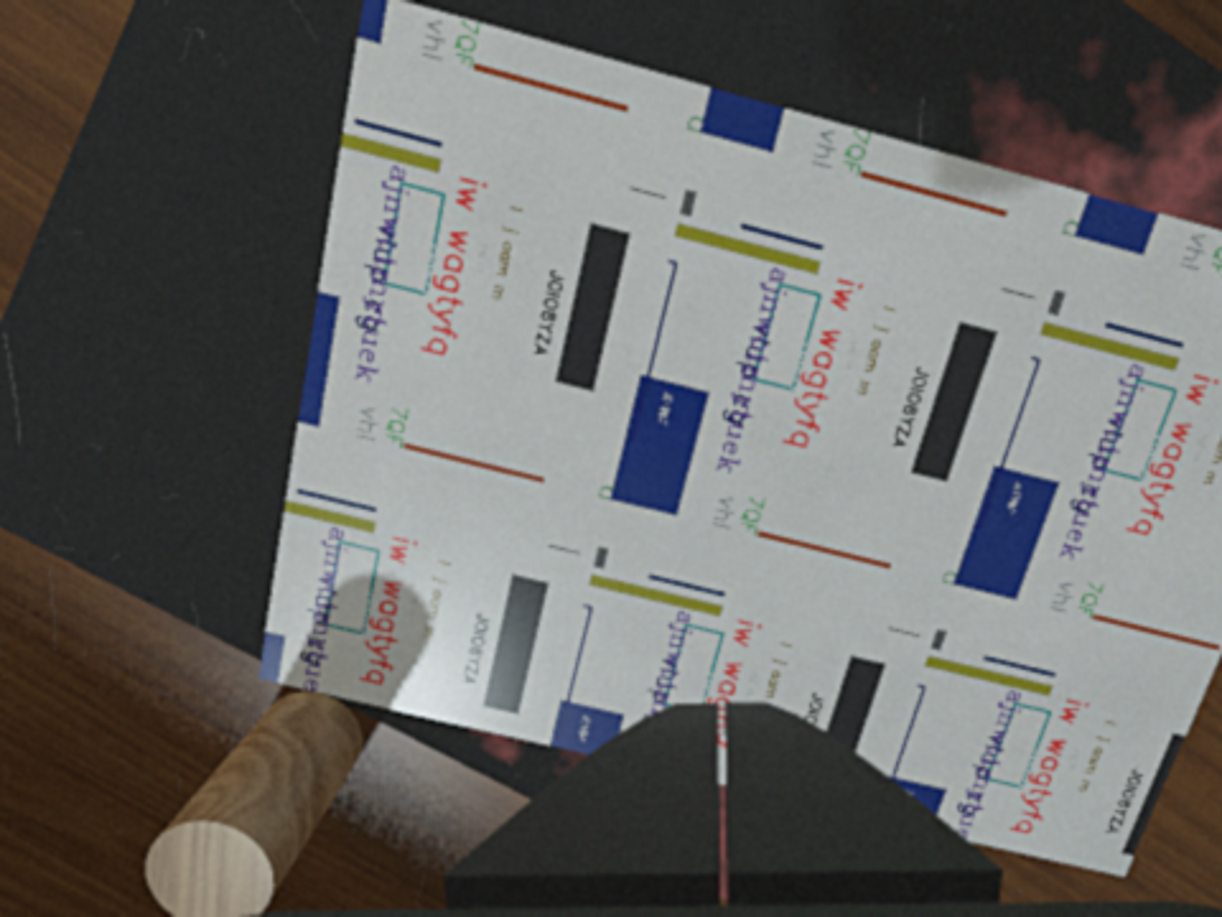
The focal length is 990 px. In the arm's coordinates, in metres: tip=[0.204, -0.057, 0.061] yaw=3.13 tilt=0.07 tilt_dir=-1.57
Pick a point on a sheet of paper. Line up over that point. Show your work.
Sheet of paper: pixel (780, 434)
Where the gripper would land: (720, 493)
Offset right in the image ≈ 0.019 m
Offset up in the image ≈ 0.019 m
Image right, in the arm's axes = (cos(yaw), sin(yaw)) = (cos(3.13), sin(3.13)) = (-1.000, 0.012)
Image up, in the arm's axes = (-sin(yaw), cos(yaw)) = (-0.012, -1.000)
Move = offset right × image right + offset up × image up = 0.019 × (-1.000, 0.012) + 0.019 × (-0.012, -1.000) = (-0.019, -0.019) m
Goal = tip + move = (0.204, -0.057) + (-0.019, -0.019) = (0.185, -0.076) m
Length of the move = √((-0.019)² + (-0.019)²) = 0.027 m
Lined up to begin with (within 0.02 m)? 0.027 ≥ 0.02, so no
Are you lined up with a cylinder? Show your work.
Cylinder: pixel (255, 811)
Where the gripper would land: (720, 493)
Offset right in the image ≈ -0.124 m
Offset up in the image ≈ -0.069 m
Image right, in the arm's axes = (cos(yaw), sin(yaw)) = (cos(3.13), sin(3.13)) = (-1.000, 0.012)
Image up, in the arm's axes = (-sin(yaw), cos(yaw)) = (-0.012, -1.000)
Move = offset right × image right + offset up × image up = -0.124 × (-1.000, 0.012) + (-0.069) × (-0.012, -1.000) = (0.125, 0.068) m
Goal = tip + move = (0.204, -0.057) + (0.125, 0.068) = (0.329, 0.011) m
Length of the move = √(0.125² + 0.068²) = 0.142 m
Lined up (within 0.02 m)? 0.142 ≥ 0.02, so no
